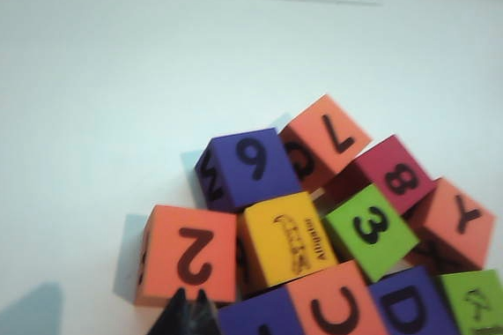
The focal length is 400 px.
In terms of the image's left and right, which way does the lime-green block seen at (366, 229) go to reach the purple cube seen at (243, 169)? left
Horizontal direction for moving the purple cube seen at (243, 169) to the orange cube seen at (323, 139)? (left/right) right
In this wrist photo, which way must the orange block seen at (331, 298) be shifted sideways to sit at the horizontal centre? left
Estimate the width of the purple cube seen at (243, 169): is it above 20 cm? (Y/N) N
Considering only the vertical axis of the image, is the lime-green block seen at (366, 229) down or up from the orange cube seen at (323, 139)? down
